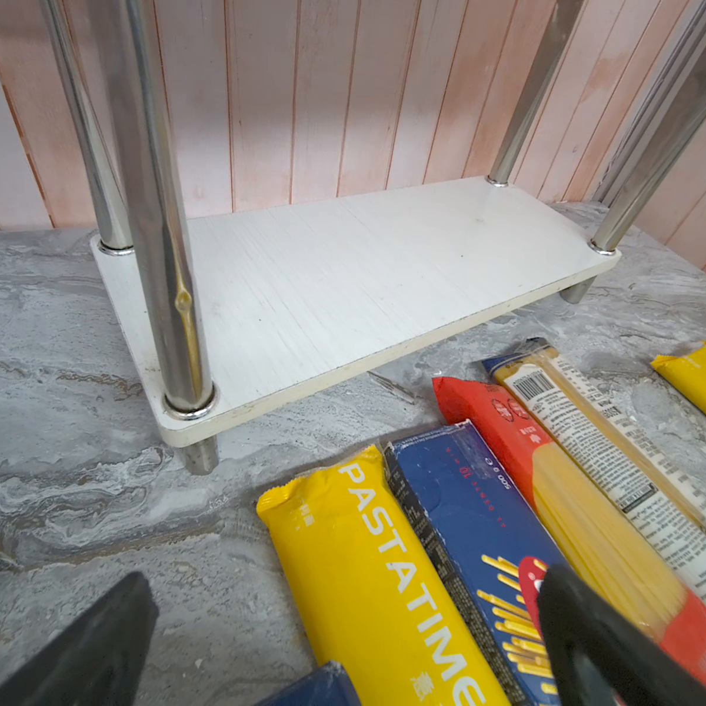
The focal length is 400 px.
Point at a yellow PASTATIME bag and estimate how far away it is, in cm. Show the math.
Position in the image: (381, 619)
Edge pixels: (309, 639), (436, 573)
Size in the image = sqrt((436 - 309)^2 + (639 - 573)^2) = 143 px
True size: about 7.4 cm
Depth = focal length * true size / size in the image = 400 * 7.4 / 143 = 20.7 cm
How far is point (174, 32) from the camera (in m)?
0.386
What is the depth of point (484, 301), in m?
0.339
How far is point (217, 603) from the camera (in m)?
0.220
